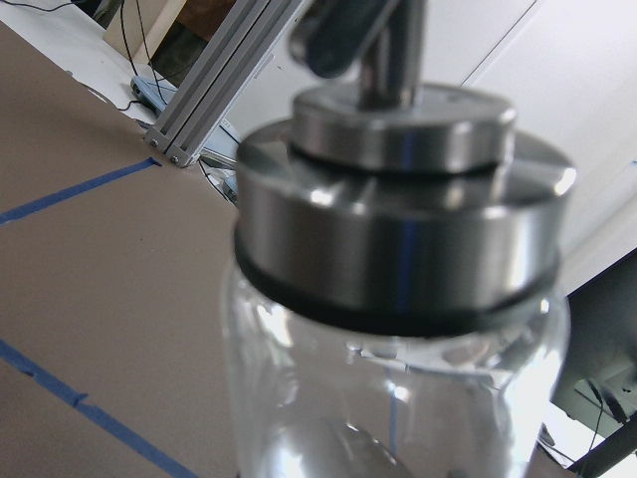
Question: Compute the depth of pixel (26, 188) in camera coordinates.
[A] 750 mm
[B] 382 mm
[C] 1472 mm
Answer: [B] 382 mm

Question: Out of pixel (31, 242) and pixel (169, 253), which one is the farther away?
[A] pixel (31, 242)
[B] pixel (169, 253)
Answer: [B] pixel (169, 253)

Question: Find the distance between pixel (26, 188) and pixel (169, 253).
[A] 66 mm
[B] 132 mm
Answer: [B] 132 mm

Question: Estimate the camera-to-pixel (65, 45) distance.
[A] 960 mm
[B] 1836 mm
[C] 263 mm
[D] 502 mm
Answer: [A] 960 mm

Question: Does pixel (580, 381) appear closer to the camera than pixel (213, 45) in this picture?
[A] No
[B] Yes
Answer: [A] No

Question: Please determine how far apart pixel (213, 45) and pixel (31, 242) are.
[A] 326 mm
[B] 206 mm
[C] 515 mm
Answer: [A] 326 mm

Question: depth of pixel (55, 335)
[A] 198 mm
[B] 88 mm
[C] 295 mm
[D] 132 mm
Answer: [C] 295 mm

